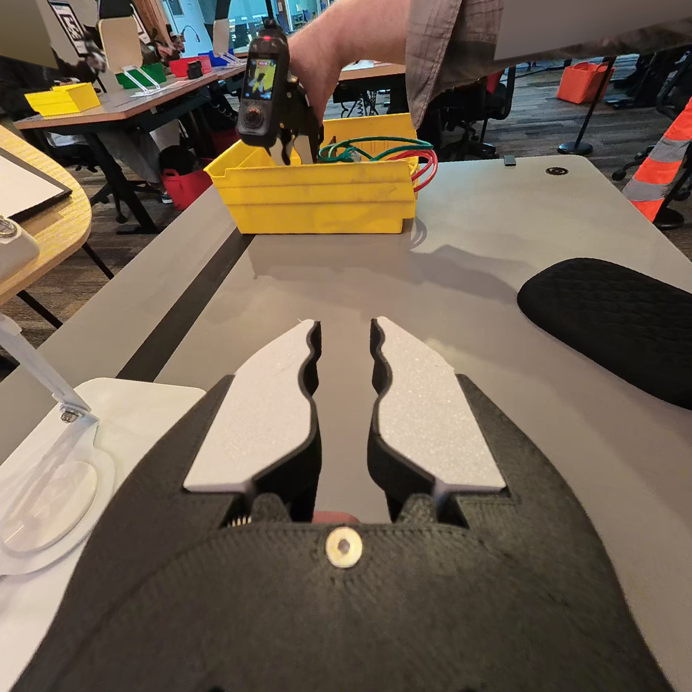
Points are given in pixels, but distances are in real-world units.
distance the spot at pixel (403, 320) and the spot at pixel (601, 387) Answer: ~7.1 in.
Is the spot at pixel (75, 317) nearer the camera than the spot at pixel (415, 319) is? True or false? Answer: False.
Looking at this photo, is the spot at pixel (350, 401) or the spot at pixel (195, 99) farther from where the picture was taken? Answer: The spot at pixel (195, 99).
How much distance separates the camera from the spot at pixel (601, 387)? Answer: ~9.7 in.
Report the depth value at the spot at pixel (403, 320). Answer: ~12.6 in.
